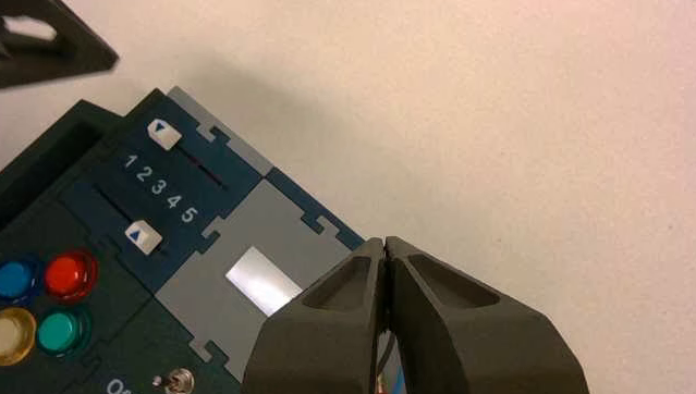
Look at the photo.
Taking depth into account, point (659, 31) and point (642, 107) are 8.6 centimetres apart.
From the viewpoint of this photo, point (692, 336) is 33.7 centimetres away.
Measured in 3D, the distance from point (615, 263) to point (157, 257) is 33.3 centimetres.
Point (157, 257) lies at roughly 29.5 centimetres from the camera.
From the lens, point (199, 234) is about 29.7 centimetres away.
